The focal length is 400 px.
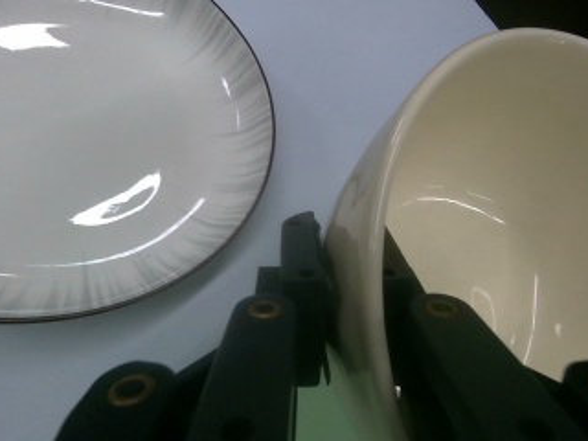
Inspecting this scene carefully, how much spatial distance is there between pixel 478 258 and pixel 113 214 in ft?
0.475

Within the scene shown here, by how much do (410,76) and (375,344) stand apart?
10.11 inches

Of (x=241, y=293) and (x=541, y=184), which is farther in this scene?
(x=241, y=293)

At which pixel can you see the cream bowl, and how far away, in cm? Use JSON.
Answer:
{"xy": [546, 212], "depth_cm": 12.4}

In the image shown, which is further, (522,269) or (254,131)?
(254,131)

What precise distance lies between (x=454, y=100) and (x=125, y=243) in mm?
135

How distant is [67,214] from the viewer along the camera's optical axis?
0.163 m

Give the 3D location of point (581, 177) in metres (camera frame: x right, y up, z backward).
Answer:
(0.082, 0.012, -0.113)

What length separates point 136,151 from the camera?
0.602ft

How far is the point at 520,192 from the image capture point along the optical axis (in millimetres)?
126

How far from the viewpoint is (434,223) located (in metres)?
0.133

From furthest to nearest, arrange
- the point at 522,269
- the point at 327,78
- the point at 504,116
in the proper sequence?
the point at 327,78
the point at 522,269
the point at 504,116

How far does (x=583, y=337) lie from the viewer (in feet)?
0.369

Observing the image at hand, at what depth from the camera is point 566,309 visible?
0.387 feet

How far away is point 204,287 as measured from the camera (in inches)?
7.06

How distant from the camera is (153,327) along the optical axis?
0.166 meters

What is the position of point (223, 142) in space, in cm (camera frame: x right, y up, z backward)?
(-3.5, 3.8, -19.4)
